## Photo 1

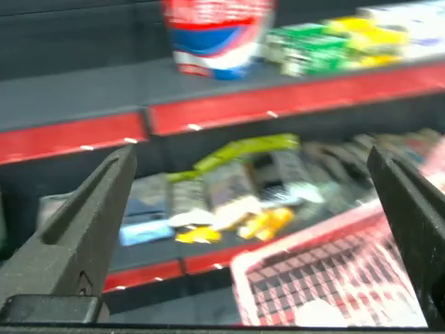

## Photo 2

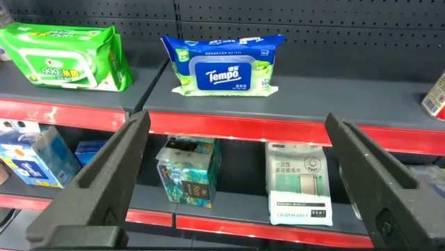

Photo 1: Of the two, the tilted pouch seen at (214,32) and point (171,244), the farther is point (171,244).
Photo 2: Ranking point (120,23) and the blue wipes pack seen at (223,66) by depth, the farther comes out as point (120,23).
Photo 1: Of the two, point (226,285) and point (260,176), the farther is point (226,285).
